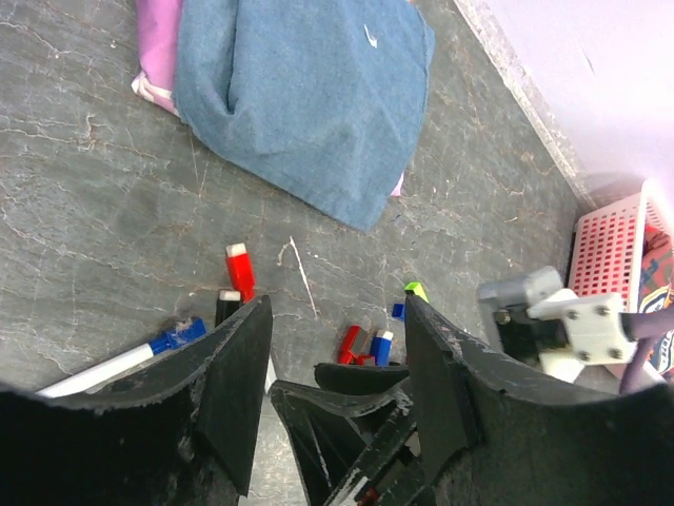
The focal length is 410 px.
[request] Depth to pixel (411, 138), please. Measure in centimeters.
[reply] 34.1 cm
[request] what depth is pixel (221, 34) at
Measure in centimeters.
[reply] 24.2 cm
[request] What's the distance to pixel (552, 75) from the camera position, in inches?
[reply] 20.3 in
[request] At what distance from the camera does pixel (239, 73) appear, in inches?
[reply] 9.3 in
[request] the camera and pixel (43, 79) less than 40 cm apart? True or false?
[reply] true
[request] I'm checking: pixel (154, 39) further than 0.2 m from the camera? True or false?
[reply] true
